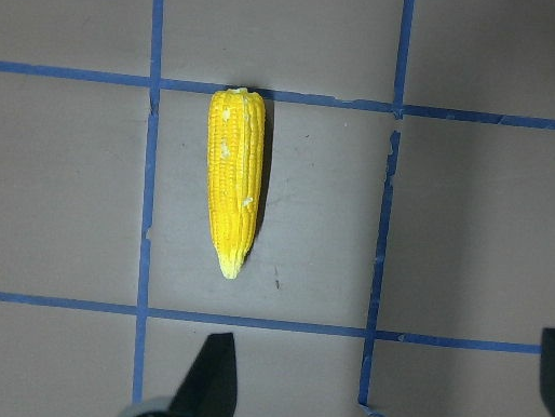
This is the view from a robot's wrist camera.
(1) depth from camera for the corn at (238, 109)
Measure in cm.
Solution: The corn at (238, 109) sits about 45.3 centimeters away.
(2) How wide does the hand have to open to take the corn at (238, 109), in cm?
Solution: 4.9 centimeters, roughly.
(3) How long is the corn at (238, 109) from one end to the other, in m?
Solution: Best guess, 0.187 meters.
